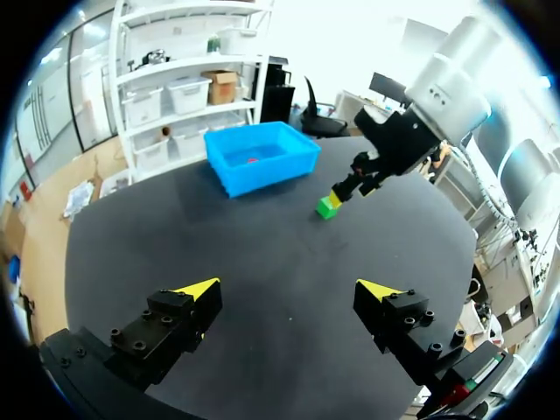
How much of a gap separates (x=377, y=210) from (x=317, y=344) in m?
0.331

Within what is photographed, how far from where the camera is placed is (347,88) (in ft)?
7.306

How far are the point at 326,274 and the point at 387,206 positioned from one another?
0.274 metres

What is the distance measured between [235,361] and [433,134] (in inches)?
14.31

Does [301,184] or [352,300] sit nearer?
[352,300]

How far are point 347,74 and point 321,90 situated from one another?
22.68 inches

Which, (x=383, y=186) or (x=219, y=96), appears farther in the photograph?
(x=219, y=96)

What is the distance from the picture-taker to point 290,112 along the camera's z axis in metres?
1.820

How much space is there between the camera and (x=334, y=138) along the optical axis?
65.1 centimetres

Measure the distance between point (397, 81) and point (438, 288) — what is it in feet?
10.085

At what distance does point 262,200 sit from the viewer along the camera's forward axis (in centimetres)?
36.1

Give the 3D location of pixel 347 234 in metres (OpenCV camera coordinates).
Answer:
(0.115, 0.040, 0.342)

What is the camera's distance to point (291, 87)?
1.463 meters

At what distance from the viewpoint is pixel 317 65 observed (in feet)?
5.750

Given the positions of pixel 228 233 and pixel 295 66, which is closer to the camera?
pixel 228 233

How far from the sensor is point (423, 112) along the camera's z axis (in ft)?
0.456

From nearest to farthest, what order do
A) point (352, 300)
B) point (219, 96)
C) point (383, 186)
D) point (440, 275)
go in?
1. point (352, 300)
2. point (440, 275)
3. point (383, 186)
4. point (219, 96)

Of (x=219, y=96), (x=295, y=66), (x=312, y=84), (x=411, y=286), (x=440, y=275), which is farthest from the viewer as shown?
(x=312, y=84)

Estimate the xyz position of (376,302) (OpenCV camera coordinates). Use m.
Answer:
(0.044, 0.044, 0.077)

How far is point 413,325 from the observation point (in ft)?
0.173

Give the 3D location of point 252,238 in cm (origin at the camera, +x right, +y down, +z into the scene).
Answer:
(-5.9, 4.0, 30.0)

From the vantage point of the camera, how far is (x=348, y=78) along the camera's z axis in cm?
209.3

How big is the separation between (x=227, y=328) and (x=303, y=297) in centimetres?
11.6
